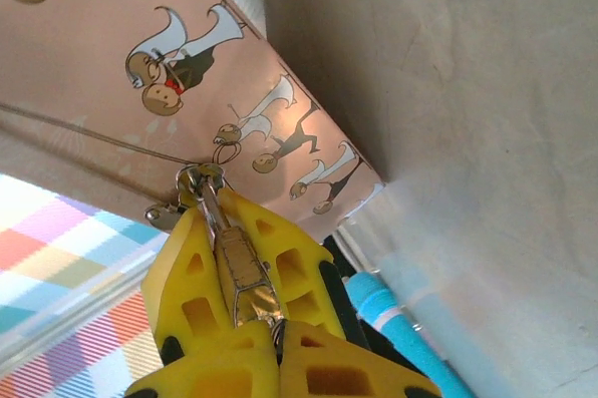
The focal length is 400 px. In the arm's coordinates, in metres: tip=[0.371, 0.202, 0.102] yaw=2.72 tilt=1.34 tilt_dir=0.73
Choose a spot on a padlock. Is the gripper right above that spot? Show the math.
Padlock: pixel (243, 273)
Spot straight below the gripper: (586, 160)
Gap right in the picture ~ -0.016 m
Gap up in the picture ~ -0.017 m
Picture right, in the arm's axes = (cos(yaw), sin(yaw)) = (cos(2.72), sin(2.72)) = (-0.912, 0.409)
Picture up, in the arm's axes = (-sin(yaw), cos(yaw)) = (-0.409, -0.912)
Move = gap right * picture right + gap up * picture up = -0.016 * (-0.912, 0.409) + (-0.017) * (-0.409, -0.912) = (0.022, 0.009) m
New position = tip + move = (0.371, 0.202) + (0.022, 0.009) = (0.393, 0.211) m
Length of the move = sqrt(0.022**2 + 0.009**2) = 0.024 m
Lined up (within 0.02 m)? 0.024 >= 0.02, so no
